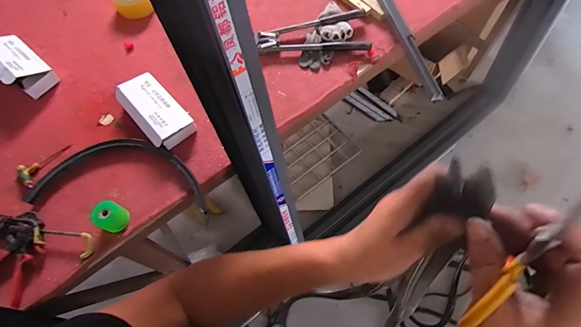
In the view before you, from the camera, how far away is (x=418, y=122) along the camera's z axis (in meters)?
1.842

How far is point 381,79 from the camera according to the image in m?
1.844

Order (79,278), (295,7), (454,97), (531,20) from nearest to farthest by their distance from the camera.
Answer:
(79,278) → (295,7) → (531,20) → (454,97)

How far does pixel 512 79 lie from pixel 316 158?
0.920m

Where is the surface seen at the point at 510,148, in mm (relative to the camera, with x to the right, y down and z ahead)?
(1145, -80, 1782)

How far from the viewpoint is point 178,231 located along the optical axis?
1.587 metres

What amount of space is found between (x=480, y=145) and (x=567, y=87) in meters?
0.567

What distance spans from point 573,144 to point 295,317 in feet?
5.312

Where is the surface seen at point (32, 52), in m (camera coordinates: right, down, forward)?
(-0.764, -0.329, 1.014)

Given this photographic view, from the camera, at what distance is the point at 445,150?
1629 millimetres

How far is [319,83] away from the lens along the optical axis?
95.1cm

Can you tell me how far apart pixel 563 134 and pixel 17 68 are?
2296mm

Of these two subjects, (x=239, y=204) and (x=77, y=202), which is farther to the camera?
(x=239, y=204)

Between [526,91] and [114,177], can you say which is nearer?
[114,177]

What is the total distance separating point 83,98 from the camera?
0.968 meters

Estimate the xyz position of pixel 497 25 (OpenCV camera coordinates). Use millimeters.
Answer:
(1002, -668, 1661)

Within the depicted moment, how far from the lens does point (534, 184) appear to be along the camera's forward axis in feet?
5.274

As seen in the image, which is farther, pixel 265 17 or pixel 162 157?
pixel 265 17

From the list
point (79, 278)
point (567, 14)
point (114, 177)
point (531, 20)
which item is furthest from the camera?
point (567, 14)

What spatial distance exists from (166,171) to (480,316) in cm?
76.0

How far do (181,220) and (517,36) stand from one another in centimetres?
165.3

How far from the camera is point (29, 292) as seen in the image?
72.8 centimetres

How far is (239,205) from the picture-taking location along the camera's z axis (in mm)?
1619
